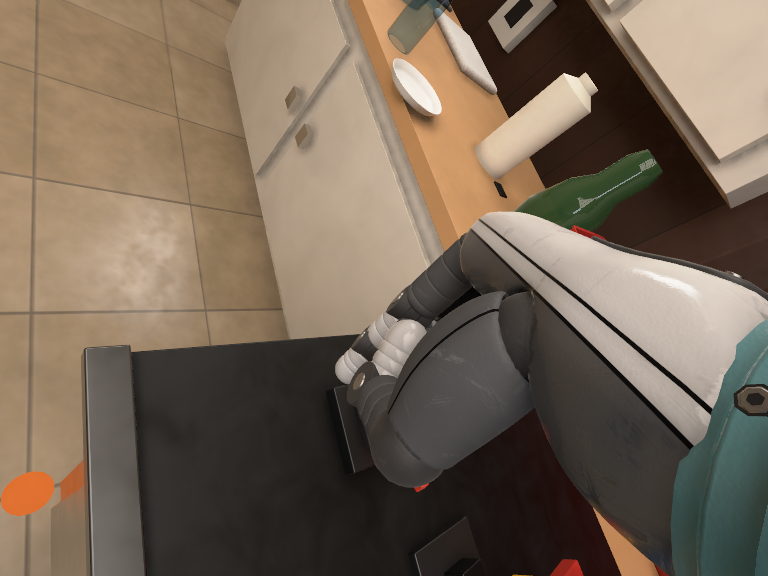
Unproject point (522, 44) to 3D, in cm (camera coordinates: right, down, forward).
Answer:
(77.3, -136.0, 209.9)

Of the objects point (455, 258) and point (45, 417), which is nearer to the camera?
point (455, 258)

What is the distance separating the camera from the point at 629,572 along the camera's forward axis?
712 millimetres

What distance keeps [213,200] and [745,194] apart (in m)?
1.92

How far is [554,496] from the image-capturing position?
24.67 inches

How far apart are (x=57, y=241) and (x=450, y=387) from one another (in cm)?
144.7

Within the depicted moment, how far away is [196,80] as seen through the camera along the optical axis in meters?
1.78

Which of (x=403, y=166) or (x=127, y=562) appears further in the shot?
(x=403, y=166)

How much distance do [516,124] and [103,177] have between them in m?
1.37

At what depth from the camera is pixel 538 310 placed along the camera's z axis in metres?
0.08

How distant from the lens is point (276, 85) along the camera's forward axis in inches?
59.71

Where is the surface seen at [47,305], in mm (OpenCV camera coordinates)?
(-934, 49, 1043)

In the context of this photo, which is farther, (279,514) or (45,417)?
(45,417)

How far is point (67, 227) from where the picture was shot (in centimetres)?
115.9

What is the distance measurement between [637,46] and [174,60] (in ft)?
6.28

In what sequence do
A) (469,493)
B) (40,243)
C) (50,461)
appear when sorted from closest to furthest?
(469,493) → (50,461) → (40,243)

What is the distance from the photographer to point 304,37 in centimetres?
137.6

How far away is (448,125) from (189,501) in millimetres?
1118

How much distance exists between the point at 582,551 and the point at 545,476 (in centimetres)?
12.3

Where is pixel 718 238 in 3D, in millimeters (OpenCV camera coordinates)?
(1329, -197, 1494)

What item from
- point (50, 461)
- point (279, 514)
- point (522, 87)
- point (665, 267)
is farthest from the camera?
point (522, 87)

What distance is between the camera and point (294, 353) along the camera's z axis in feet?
1.38

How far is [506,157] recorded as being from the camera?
1133 mm
